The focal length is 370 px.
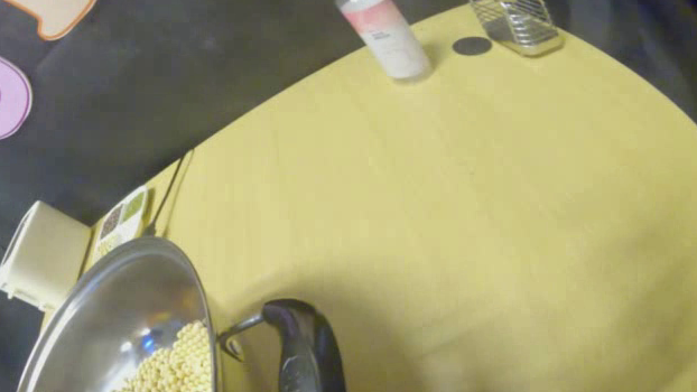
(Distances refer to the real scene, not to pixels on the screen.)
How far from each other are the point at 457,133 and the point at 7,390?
1.272 meters

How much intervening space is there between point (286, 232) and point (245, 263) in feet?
0.200

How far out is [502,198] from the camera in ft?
0.953

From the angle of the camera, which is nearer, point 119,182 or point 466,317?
point 466,317

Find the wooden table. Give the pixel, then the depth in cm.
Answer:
[480, 212], 29.3 cm

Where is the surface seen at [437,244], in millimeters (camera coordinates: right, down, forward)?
(75, 42, 292)

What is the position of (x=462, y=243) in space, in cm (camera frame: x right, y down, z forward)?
(9.4, 3.9, 28.2)

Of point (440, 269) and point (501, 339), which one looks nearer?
point (501, 339)

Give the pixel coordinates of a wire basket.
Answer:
(512, 12)

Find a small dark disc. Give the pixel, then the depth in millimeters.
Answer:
(471, 47), 434 millimeters

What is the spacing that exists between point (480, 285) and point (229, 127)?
1.711 feet

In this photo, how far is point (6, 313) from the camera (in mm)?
579

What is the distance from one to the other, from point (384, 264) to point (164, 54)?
47.7cm

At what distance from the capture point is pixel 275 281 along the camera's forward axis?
0.344 metres

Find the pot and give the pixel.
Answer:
(120, 347)

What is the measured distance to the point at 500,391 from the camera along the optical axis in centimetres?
19.6

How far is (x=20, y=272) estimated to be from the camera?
45.3 cm

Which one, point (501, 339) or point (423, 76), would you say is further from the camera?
point (423, 76)

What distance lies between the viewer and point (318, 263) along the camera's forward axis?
334 mm

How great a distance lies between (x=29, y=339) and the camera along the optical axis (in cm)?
61.8

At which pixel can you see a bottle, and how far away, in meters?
[382, 27], 0.373 meters

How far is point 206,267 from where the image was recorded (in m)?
0.409
